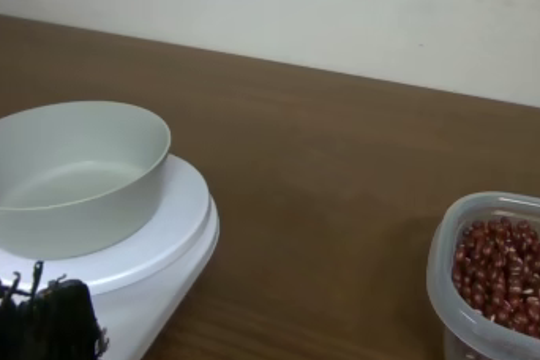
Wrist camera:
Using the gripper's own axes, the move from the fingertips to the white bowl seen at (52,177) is 8.0 inches left, 4.2 inches down and 8.9 inches forward.
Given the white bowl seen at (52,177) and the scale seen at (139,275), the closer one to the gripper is the scale.
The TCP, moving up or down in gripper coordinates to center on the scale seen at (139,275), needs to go 5.0 inches down.
